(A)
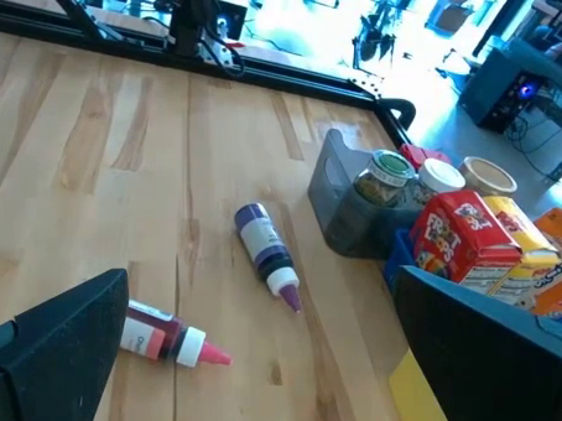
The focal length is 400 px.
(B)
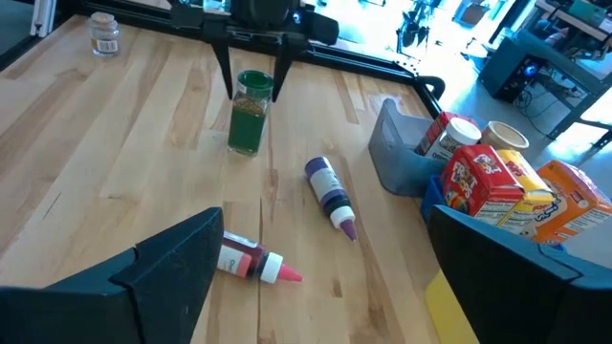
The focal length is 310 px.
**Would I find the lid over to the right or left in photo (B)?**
Right.

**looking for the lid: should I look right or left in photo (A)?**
Left.

